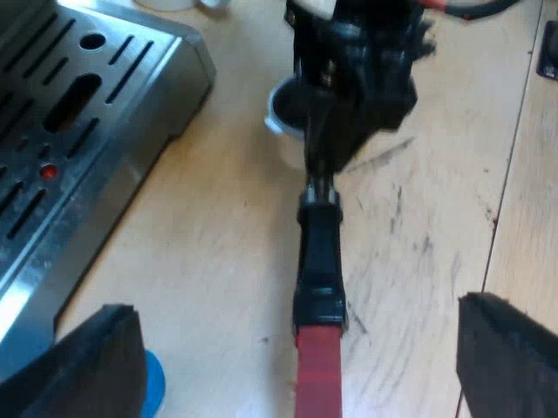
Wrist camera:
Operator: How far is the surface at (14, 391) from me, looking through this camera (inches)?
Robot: 3.2 in
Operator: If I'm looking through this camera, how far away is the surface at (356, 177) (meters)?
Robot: 0.402 m
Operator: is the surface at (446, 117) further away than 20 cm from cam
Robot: yes
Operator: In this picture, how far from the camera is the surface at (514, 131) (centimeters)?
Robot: 43.6 cm
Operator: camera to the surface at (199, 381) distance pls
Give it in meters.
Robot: 0.315 m
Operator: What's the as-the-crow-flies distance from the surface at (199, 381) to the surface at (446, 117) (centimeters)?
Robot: 28.8 cm
